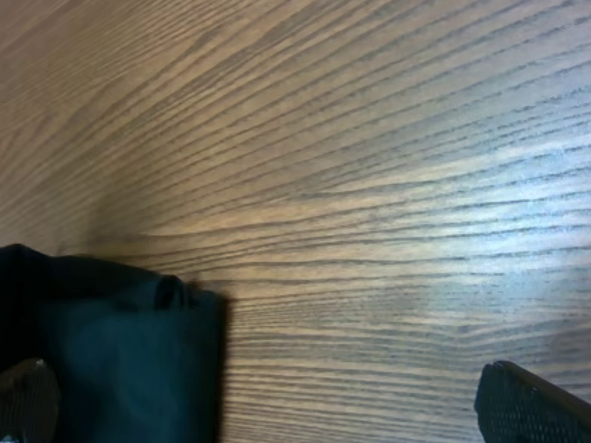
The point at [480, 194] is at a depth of 202 mm.
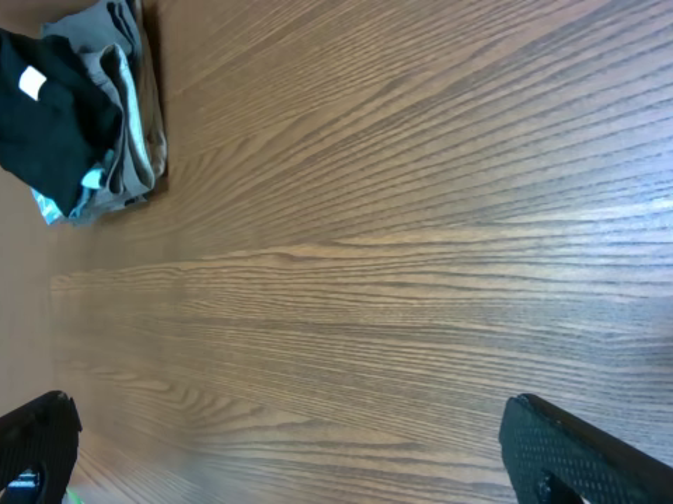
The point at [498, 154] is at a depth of 315 mm.
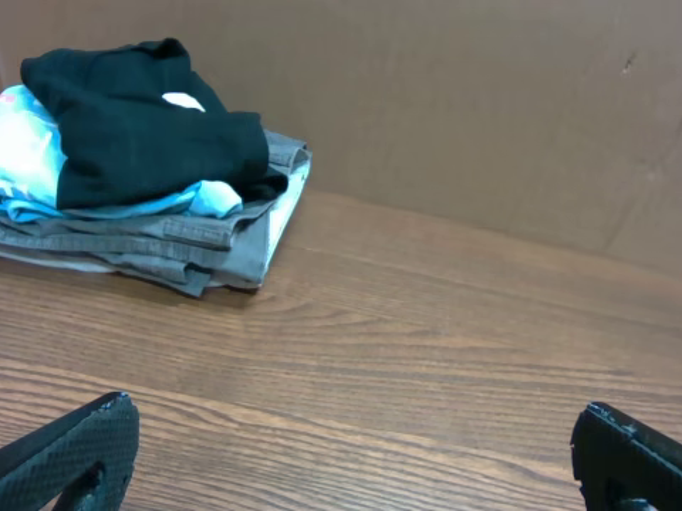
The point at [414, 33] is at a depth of 506 mm.
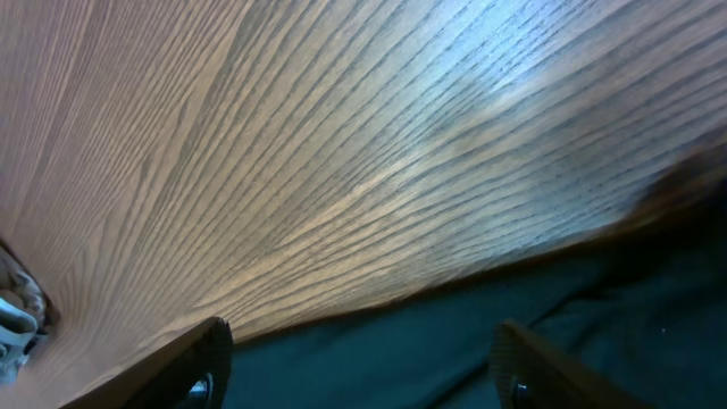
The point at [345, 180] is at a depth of 223 mm.
